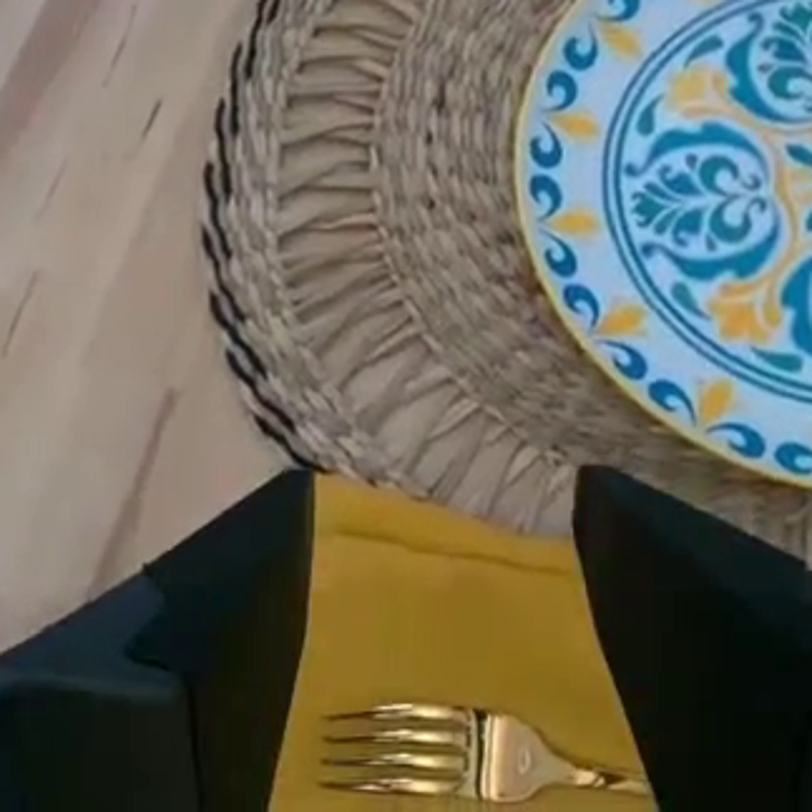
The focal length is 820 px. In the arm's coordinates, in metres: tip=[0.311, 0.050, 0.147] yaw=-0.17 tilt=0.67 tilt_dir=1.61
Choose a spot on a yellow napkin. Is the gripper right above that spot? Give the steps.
Yellow napkin: pixel (433, 607)
Spot straight below the gripper: (494, 571)
Offset right in the picture ≈ -0.018 m
Offset up in the picture ≈ -0.010 m
Picture right, in the arm's axes = (cos(yaw), sin(yaw)) = (cos(-0.17), sin(-0.17)) = (0.986, -0.169)
Picture up, in the arm's axes = (-sin(yaw), cos(yaw)) = (0.169, 0.986)
Move = offset right × picture right + offset up × picture up = -0.018 × (0.986, -0.169) + (-0.010) × (0.169, 0.986) = (-0.019, -0.007) m
New position = tip + move = (0.311, 0.050) + (-0.019, -0.007) = (0.292, 0.043) m
Length of the move = √((-0.019)² + (-0.007)²) = 0.02025 m
Lined up (within 0.02 m)? 0.02025 ≥ 0.02, so no
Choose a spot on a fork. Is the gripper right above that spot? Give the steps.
Fork: pixel (486, 752)
Spot straight below the gripper: (494, 571)
Offset right in the picture ≈ -0.005 m
Offset up in the picture ≈ -0.050 m
Picture right, in the arm's axes = (cos(yaw), sin(yaw)) = (cos(-0.17), sin(-0.17)) = (0.986, -0.169)
Picture up, in the arm's axes = (-sin(yaw), cos(yaw)) = (0.169, 0.986)
Move = offset right × picture right + offset up × picture up = -0.005 × (0.986, -0.169) + (-0.050) × (0.169, 0.986) = (-0.013, -0.048) m
New position = tip + move = (0.311, 0.050) + (-0.013, -0.048) = (0.298, 0.002) m
Length of the move = √((-0.013)² + (-0.048)²) = 0.050 m
Lined up (within 0.02 m)? 0.050 ≥ 0.02, so no
